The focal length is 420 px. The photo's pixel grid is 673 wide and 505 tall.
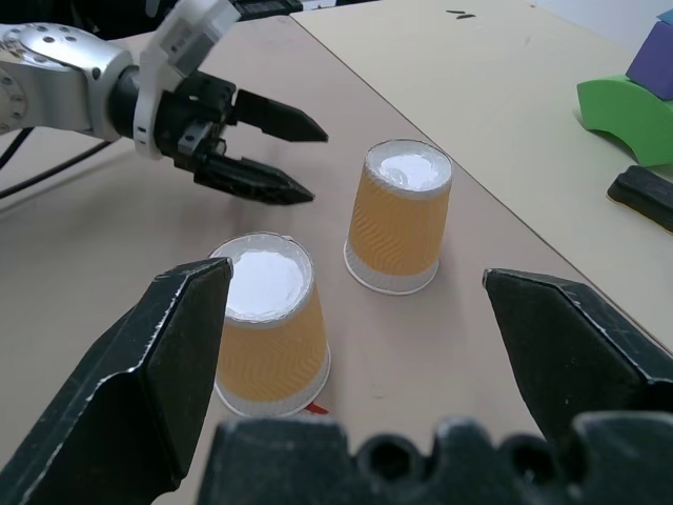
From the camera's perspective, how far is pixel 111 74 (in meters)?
0.273

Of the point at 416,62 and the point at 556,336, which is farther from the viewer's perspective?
the point at 416,62

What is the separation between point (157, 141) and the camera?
28.5 centimetres

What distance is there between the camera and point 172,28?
23.8 centimetres

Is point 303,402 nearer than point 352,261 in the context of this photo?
Yes

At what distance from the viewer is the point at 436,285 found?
295mm

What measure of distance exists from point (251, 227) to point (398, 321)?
130 millimetres

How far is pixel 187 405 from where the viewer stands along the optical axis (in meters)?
0.071

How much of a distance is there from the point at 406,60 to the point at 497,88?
4.86 inches

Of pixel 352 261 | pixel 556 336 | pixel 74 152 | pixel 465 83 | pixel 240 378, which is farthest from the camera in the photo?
pixel 465 83

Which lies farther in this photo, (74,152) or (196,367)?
(74,152)

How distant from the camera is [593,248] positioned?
1.066 feet

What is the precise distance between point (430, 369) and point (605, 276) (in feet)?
0.525

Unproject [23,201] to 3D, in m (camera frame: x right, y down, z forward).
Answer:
(-0.245, -0.038, 0.325)

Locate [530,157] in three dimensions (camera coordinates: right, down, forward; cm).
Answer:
(19.0, -9.0, 40.4)

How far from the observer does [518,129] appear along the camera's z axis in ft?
1.434

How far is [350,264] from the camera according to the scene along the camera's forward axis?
300 mm

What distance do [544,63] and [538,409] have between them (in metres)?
0.596

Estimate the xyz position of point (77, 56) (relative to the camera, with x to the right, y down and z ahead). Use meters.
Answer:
(-0.166, -0.125, 0.267)

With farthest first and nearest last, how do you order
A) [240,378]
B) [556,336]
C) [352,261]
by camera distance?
1. [352,261]
2. [240,378]
3. [556,336]

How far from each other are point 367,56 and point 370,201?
0.371 metres

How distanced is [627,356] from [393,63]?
54.2 cm

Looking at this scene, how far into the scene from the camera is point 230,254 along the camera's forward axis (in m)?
0.196
